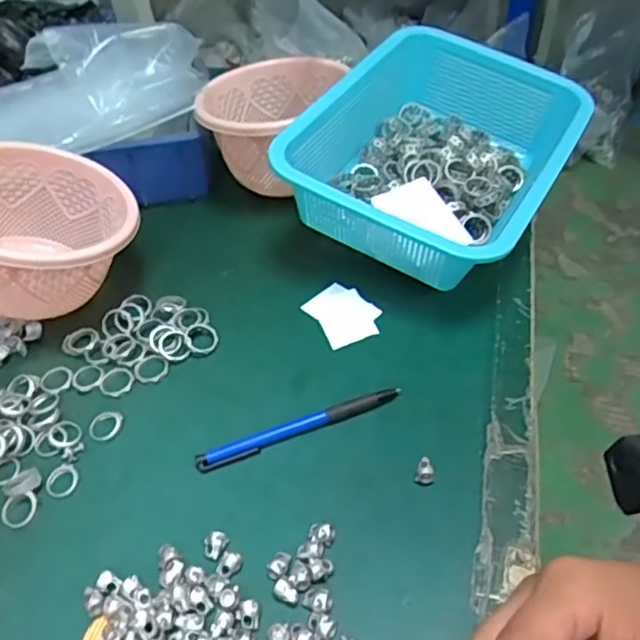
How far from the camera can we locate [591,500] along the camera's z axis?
1.131 metres

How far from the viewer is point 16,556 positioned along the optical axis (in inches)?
13.82

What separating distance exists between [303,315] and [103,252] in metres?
0.156

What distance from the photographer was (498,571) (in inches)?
12.69

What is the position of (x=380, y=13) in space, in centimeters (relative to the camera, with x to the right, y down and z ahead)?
(23.4, -118.0, 231.5)

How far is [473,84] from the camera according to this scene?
586 mm

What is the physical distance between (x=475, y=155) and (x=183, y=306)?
28.0cm

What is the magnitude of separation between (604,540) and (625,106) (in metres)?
1.503

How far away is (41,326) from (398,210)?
0.303 metres

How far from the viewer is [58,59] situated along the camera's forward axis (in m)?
0.540

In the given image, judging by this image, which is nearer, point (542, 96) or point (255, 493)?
point (255, 493)

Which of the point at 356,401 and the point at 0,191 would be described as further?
the point at 0,191

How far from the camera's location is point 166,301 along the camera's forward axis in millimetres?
483

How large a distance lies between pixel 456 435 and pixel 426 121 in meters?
0.348

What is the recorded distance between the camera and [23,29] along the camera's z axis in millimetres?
586

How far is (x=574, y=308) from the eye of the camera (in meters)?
1.479

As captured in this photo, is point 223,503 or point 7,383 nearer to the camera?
point 223,503

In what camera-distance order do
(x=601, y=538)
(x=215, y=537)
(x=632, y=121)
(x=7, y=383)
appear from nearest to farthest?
(x=215, y=537), (x=7, y=383), (x=601, y=538), (x=632, y=121)

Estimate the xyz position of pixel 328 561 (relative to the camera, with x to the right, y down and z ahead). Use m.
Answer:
(0.005, 0.133, 0.332)

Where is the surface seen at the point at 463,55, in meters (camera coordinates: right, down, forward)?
(0.135, -0.250, 0.568)

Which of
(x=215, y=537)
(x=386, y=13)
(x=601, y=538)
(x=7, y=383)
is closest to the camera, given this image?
(x=215, y=537)

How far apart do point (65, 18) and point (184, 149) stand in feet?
0.667

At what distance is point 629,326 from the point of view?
1414 millimetres
